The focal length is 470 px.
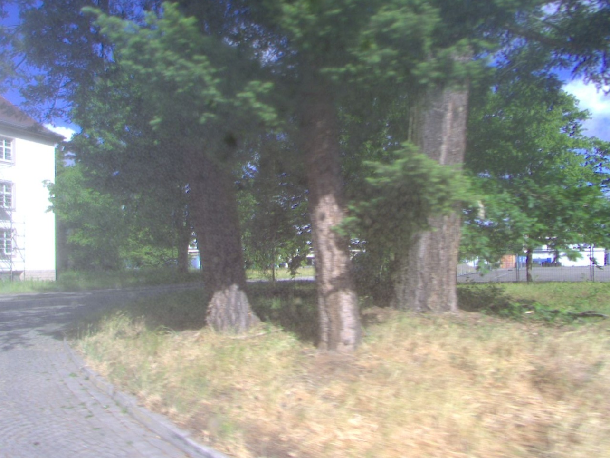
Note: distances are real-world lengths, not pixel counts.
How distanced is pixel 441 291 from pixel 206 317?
13.2 feet

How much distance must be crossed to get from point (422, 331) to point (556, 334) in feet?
8.29

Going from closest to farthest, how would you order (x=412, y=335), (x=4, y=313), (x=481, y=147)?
(x=412, y=335) < (x=481, y=147) < (x=4, y=313)

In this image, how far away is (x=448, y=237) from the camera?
7445mm

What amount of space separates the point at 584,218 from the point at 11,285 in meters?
26.8

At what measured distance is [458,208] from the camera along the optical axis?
5373mm

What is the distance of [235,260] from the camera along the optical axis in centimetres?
683

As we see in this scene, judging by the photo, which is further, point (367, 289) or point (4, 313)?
point (4, 313)

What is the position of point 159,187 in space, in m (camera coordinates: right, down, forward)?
(-2.82, -0.77, 8.96)

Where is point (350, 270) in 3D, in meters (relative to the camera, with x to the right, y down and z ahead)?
(0.55, 0.50, 5.76)

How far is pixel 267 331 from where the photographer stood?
22.7 ft

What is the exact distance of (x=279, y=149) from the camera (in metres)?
5.55

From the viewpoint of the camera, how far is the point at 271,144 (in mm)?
5646

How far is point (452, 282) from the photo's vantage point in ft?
24.7

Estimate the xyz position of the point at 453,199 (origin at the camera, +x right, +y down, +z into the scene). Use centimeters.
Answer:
(154, -29, 496)

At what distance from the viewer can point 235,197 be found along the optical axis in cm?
710

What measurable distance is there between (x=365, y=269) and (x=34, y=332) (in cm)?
882

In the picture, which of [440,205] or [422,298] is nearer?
[440,205]

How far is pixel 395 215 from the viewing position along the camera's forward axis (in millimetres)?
5681

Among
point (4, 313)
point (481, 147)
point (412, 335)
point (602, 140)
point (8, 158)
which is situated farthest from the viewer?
point (8, 158)

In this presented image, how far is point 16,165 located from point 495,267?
3868cm

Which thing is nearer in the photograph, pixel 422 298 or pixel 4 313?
pixel 422 298

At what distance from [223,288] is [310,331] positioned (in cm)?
141
